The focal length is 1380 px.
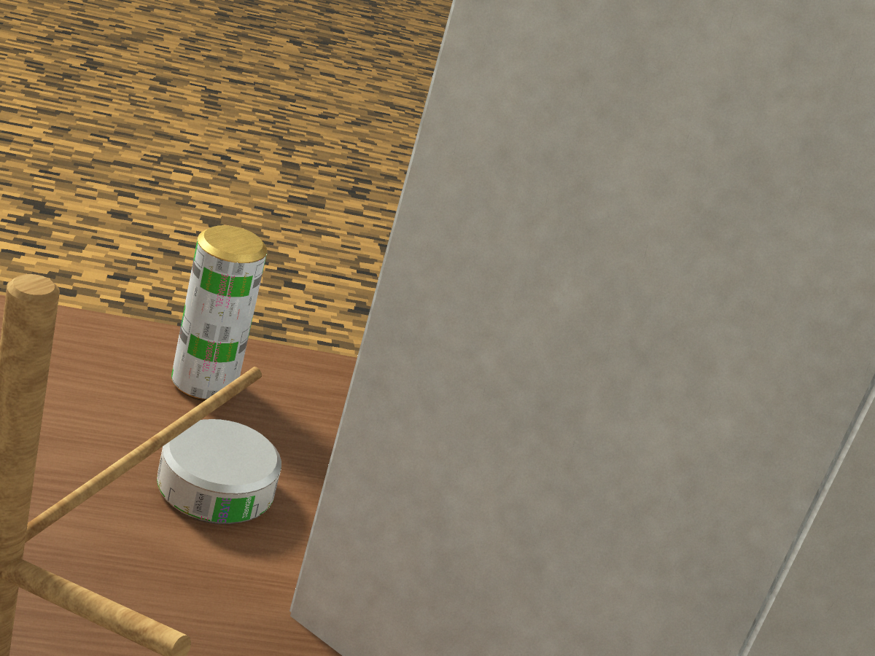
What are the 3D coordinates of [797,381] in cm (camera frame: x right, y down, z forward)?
(16.9, 2.5, 64.9)

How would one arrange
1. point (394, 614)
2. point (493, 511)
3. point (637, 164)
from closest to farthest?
point (637, 164), point (493, 511), point (394, 614)

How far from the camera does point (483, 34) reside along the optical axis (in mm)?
698

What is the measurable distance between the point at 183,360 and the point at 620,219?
49.5 cm

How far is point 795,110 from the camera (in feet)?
2.014

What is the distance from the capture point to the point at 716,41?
0.627m

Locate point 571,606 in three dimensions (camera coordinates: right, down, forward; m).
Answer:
(0.074, 0.154, 0.765)

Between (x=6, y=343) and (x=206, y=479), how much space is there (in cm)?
45.6

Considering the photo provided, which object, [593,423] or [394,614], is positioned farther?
[394,614]

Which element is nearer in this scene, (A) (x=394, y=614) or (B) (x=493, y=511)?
(B) (x=493, y=511)

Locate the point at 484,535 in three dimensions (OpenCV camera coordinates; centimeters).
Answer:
(2.7, 11.9, 78.8)

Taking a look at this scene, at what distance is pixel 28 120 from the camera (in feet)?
11.145

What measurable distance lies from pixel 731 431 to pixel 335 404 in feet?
1.673

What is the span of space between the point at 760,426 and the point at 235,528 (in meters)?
0.433

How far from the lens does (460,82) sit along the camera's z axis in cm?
71.4

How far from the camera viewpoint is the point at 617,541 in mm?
735

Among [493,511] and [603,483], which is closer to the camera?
[603,483]

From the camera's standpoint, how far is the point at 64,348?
1103mm

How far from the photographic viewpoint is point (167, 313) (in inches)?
110.01

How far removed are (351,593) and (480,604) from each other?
0.328 feet

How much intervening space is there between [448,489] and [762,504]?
0.634 feet

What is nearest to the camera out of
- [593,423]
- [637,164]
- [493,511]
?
[637,164]

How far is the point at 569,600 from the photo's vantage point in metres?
0.765
